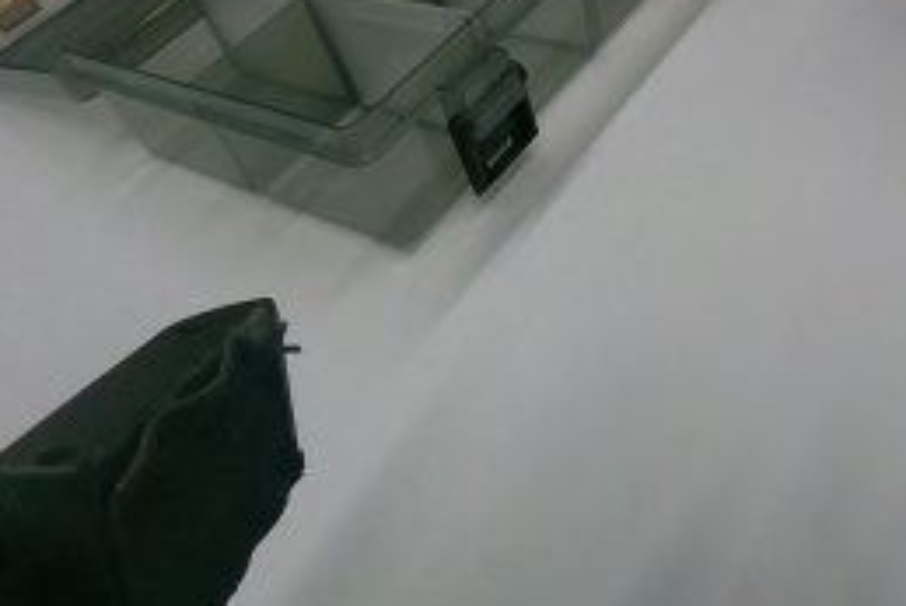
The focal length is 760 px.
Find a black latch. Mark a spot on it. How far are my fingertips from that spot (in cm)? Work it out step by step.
Where the fingertips would meet: pixel (600, 338), depth ≈ 10.8 cm
Black latch: pixel (487, 99), depth ≈ 19.3 cm
Ahead = object depth − fingertip depth = 19.3 − 10.8 = 8.5 cm
Right of the fingertips ≈ -2.5 cm
Down from the fingertips ≈ -6.4 cm
Total distance = √(ahead² + right² + down²) = √(8.5² + (-2.5)² + (-6.4)²) = 10.9 cm
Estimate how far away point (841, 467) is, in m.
0.149
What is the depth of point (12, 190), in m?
0.267
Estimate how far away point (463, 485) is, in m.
0.162
